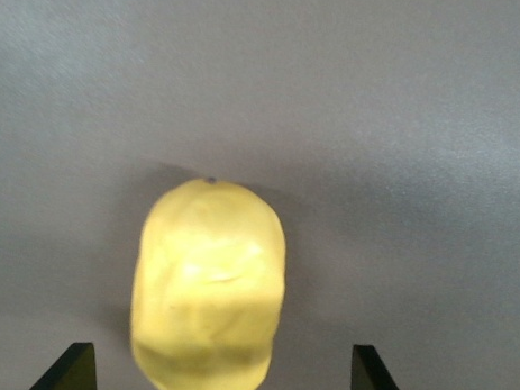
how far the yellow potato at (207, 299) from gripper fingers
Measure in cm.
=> 4.3
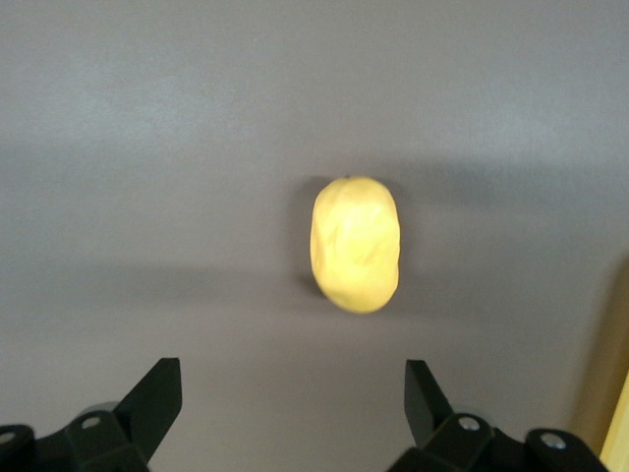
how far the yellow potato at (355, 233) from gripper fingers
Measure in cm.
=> 8.9
